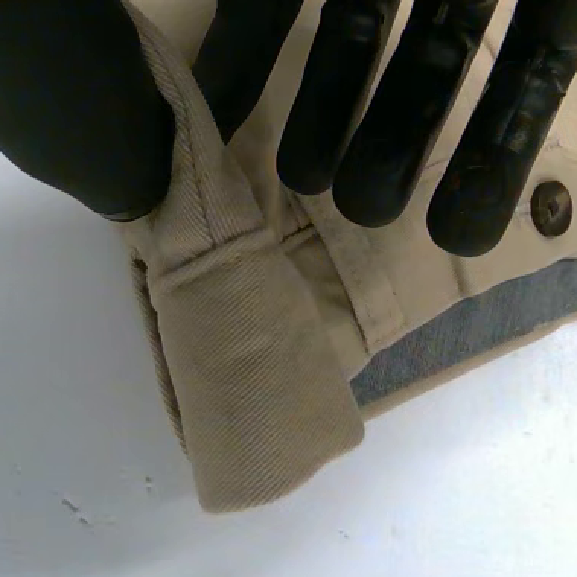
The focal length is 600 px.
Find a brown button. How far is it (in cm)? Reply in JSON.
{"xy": [548, 204], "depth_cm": 21.9}
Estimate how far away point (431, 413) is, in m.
0.176
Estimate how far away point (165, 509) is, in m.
0.143
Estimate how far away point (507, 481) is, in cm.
18.1
